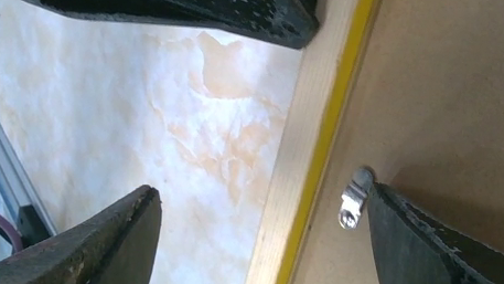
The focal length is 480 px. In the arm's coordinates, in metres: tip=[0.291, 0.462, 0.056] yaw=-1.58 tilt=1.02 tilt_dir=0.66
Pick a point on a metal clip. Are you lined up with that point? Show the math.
Metal clip: at (363, 179)
Going straight down, the gripper lands at: (303, 184)
Gap right in the image ≈ 0.019 m
Gap up in the image ≈ 0.004 m
Image right, in the arm's axes = (cos(yaw), sin(yaw)) = (cos(-1.58), sin(-1.58)) = (-0.009, -1.000)
Image up, in the arm's axes = (-sin(yaw), cos(yaw)) = (1.000, -0.009)
Move = gap right × image right + gap up × image up = 0.019 × (-0.009, -1.000) + 0.004 × (1.000, -0.009) = (0.004, -0.019) m
New position = tip + move = (0.291, 0.462) + (0.004, -0.019) = (0.295, 0.443) m
Length of the move = √(0.004² + (-0.019)²) = 0.019 m
Lined up (within 0.02 m)? 0.019 < 0.02, so yes
